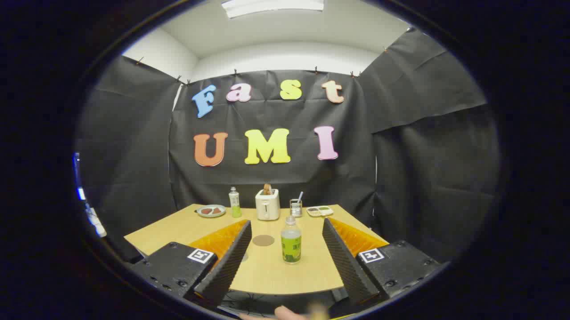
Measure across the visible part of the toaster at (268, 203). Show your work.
Physical size ≈ 13.5 cm
Opposite edges: (255, 205), (279, 203)
Size in the image = √((279 - 255)² + (205 - 203)²) = 24 px
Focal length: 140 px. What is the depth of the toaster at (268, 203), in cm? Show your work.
Depth = focal length · physical size / size in the image = 140 · 13.5 / 24 = 78.8 cm
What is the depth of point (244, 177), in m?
1.04
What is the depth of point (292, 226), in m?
0.37
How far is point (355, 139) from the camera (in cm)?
107.8
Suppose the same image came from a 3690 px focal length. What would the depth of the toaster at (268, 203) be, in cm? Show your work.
Depth = focal length · physical size / size in the image = 3690 · 13.5 / 24 = 2075.6 cm
